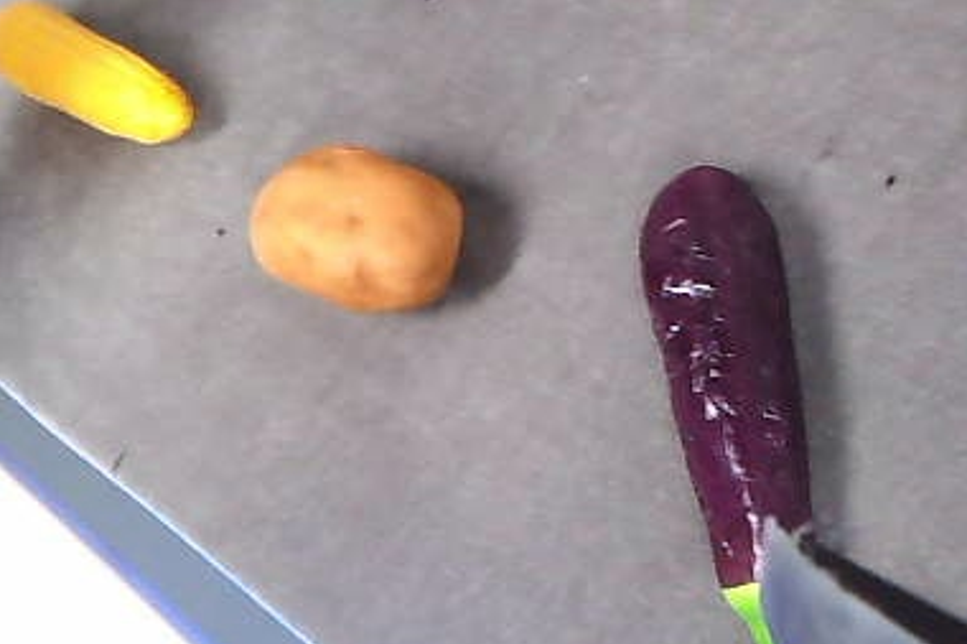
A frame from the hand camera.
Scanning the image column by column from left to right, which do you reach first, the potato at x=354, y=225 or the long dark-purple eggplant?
The potato

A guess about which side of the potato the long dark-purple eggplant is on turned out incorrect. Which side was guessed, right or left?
Left

